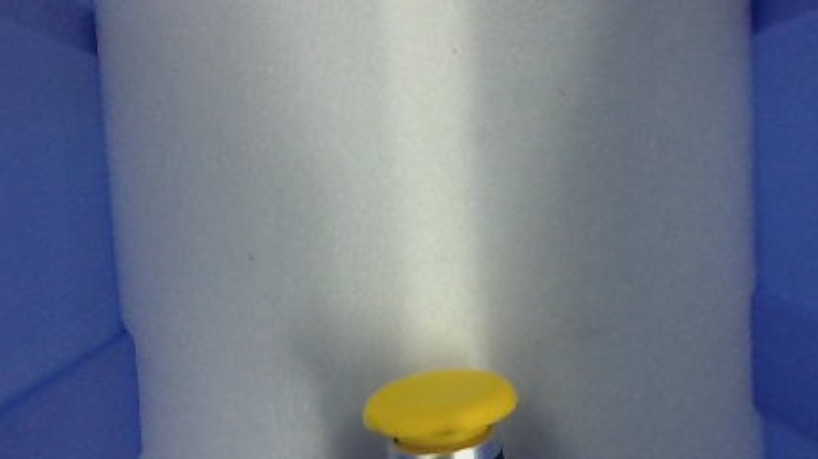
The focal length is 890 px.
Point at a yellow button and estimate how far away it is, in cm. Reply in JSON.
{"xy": [436, 412], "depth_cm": 21.6}
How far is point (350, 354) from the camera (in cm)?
24.1
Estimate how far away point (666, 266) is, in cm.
24.9
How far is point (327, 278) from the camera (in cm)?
23.9
